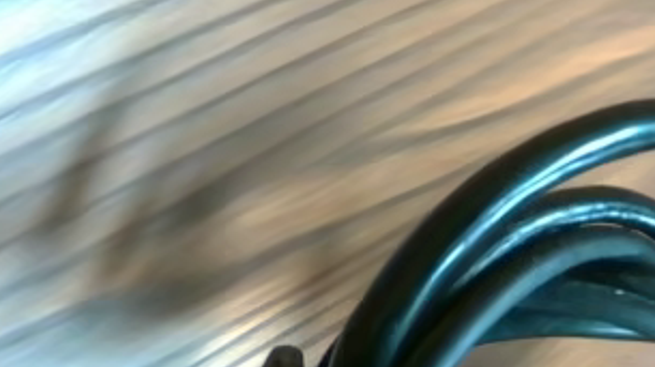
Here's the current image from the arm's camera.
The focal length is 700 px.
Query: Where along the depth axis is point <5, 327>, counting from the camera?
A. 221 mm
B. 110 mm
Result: B
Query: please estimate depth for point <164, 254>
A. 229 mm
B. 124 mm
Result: B
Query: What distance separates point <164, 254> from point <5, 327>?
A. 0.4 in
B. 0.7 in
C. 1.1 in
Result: C
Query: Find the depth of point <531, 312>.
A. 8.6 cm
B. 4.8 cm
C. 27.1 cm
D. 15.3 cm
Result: A
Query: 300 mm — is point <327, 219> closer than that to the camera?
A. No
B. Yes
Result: B
